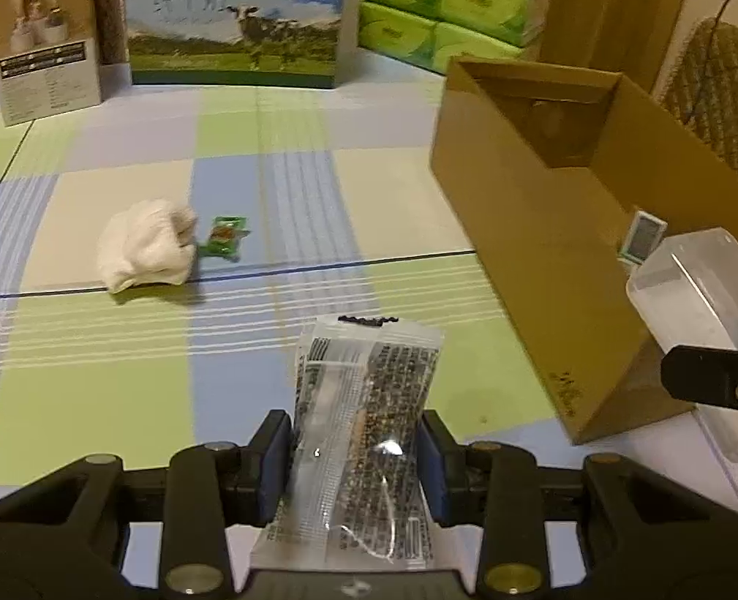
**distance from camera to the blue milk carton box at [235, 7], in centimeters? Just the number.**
58.8

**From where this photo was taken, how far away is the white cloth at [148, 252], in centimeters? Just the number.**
38.0

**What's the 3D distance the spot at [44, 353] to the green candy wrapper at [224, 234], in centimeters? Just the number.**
18.0

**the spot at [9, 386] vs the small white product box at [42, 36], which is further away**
small white product box at [42, 36]

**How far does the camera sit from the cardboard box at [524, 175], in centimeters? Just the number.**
38.2

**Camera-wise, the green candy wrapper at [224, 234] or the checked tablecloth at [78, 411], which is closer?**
checked tablecloth

